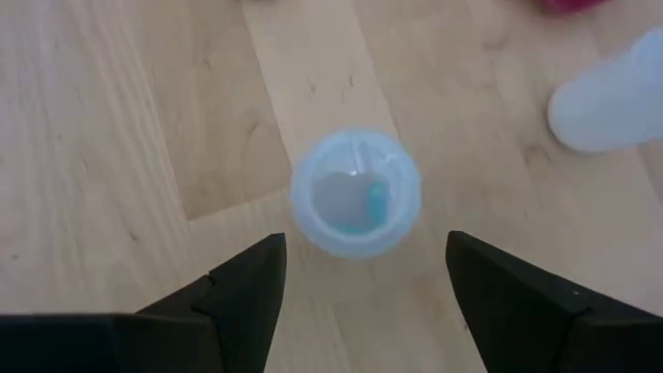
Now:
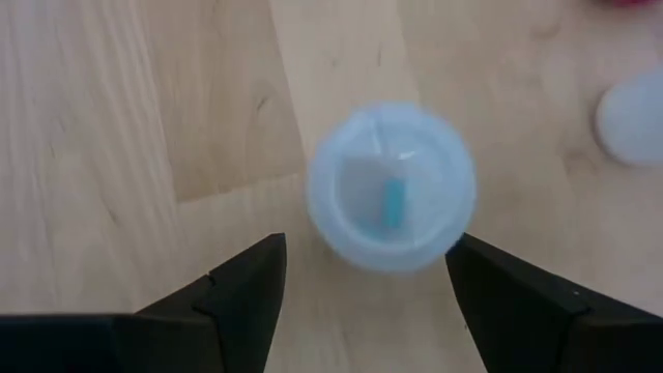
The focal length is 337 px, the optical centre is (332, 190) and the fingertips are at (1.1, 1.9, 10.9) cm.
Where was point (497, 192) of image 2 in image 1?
[466, 188]
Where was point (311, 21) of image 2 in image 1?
[290, 54]
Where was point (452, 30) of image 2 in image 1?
[413, 49]
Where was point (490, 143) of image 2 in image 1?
[455, 145]
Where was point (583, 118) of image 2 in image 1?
[537, 116]
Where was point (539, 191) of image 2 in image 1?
[502, 183]
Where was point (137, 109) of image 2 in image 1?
[147, 144]
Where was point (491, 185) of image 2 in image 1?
[460, 183]
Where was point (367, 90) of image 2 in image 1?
[343, 109]
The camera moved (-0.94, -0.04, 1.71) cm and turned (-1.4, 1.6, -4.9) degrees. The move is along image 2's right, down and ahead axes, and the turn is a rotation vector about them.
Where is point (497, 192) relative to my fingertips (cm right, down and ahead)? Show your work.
Same point in image 1: (466, 188)
Lens distortion: small
Without the rotation = (466, 188) rotated by (1.4, -1.6, 4.9) degrees = (455, 191)
Shift in x = 455 − 497 = -42 px
Pixels from centre = 455 − 332 = 123 px
Depth = (focal length × move right − pixels from centre × move ahead) / shift = (337 × (-0.94) − 123 × 1.71) / (-42) = (-316.78 − 210.33) / (-42) = -527.11 / (-42) = 12.6 cm
Right of the camera = (x − centre x) × depth / focal length = (497 − 332) × 12.6 / 337 = 6.2 cm
Down from the camera = (y − centre y) × depth / focal length = (192 − 190) × 12.6 / 337 = 0.1 cm
From the fingertips = (right, down, depth) − fingertips = (6.2, 0.1, 12.6) − (1.1, 1.9, 10.9) = (5.1, -1.8, 1.7) cm
If I closed now, would that point be between the fingertips? no
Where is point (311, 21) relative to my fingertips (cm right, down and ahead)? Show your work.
Same point in image 1: (290, 54)
Lens distortion: small
Without the rotation = (290, 54) rotated by (1.4, -1.6, 4.9) degrees = (292, 40)
Shift in x = 292 − 311 = -19 px
Pixels from centre = 292 − 332 = -40 px
Depth = (focal length × move right − pixels from centre × move ahead) / shift = (337 × (-0.94) − (-40) × 1.71) / (-19) = (-316.78 − (-68.4)) / (-19) = -248.38 / (-19) = 13.1 cm
Right of the camera = (x − centre x) × depth / focal length = (311 − 332) × 13.1 / 337 = -0.8 cm
Down from the camera = (y − centre y) × depth / focal length = (21 − 190) × 13.1 / 337 = -6.6 cm
From the fingertips = (right, down, depth) − fingertips = (-0.8, -6.6, 13.1) − (1.1, 1.9, 10.9) = (-1.9, -8.5, 2.2) cm
If I closed now, would that point be between the fingertips? no
